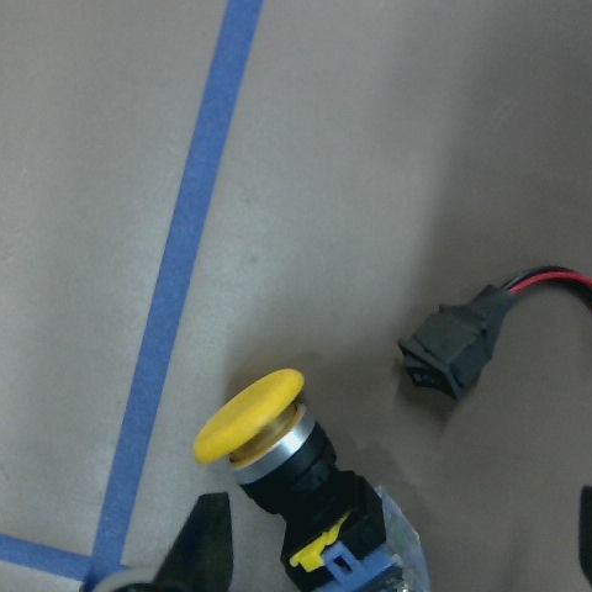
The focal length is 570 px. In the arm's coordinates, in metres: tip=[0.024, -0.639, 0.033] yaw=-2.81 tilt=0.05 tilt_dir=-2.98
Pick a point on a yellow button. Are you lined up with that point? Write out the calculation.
Yellow button: pixel (260, 401)
Spot straight below the gripper: (388, 454)
Offset right in the picture ≈ -0.039 m
Offset up in the picture ≈ 0.029 m
Picture right, in the arm's axes = (cos(yaw), sin(yaw)) = (cos(-2.81), sin(-2.81)) = (-0.946, -0.326)
Picture up, in the arm's axes = (-sin(yaw), cos(yaw)) = (0.326, -0.946)
Move = offset right * picture right + offset up * picture up = -0.039 * (-0.946, -0.326) + 0.029 * (0.326, -0.946) = (0.046, -0.015) m
Goal = tip + move = (0.024, -0.639) + (0.046, -0.015) = (0.070, -0.654) m
Length of the move = sqrt(0.046^2 + (-0.015)^2) = 0.048 m
Lined up (within 0.02 m)? 0.048 >= 0.02, so no
